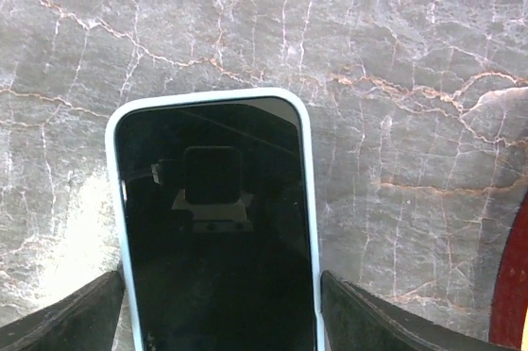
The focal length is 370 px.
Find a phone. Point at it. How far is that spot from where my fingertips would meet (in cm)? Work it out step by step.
Where the fingertips would meet: at (220, 278), depth ≈ 14.9 cm
Phone: at (211, 169), depth ≈ 14.1 cm
Forward = object depth − fingertip depth = 14.1 − 14.9 = -0.8 cm
Right of the fingertips ≈ -0.3 cm
Down from the fingertips ≈ -4.3 cm
Straight-line distance = √(forward² + right² + down²) = √((-0.8)² + (-0.3)² + (-4.3)²) = 4.4 cm
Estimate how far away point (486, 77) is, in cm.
14.9
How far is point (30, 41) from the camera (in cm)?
13.9
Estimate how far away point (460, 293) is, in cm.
16.1
